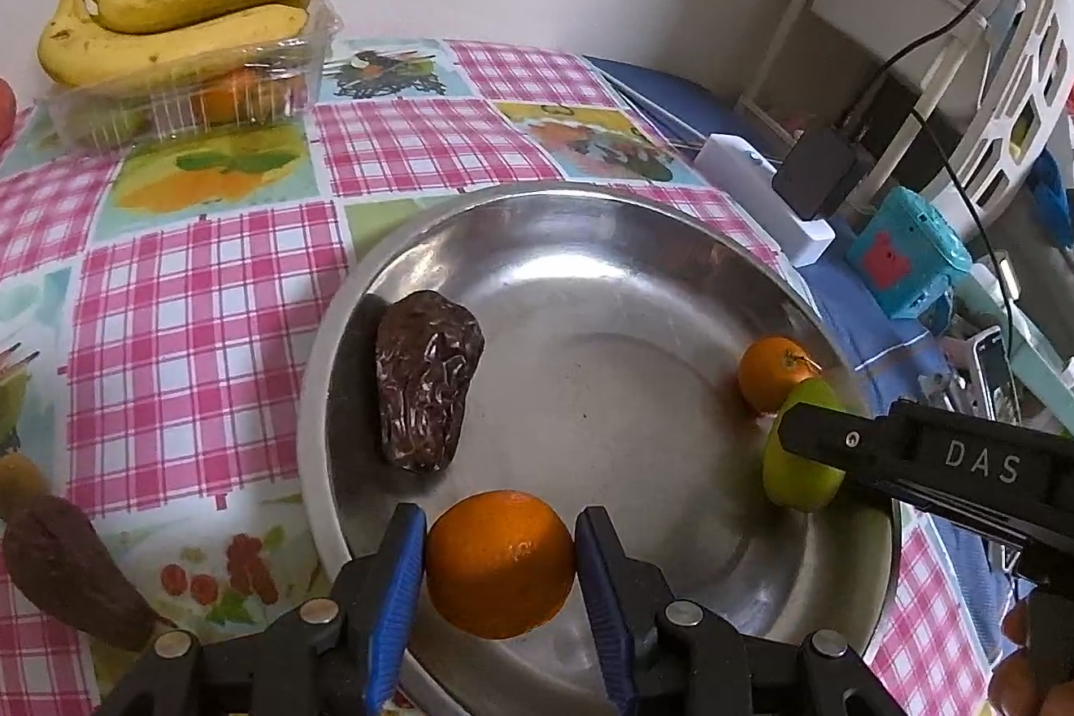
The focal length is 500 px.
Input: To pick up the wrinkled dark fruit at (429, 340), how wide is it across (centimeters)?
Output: about 2.8cm
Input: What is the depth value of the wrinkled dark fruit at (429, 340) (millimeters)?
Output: about 141mm
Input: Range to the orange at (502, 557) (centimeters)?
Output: about 10.5cm
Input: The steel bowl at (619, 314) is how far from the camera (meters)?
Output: about 0.213m
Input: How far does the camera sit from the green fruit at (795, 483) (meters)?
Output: about 0.160m
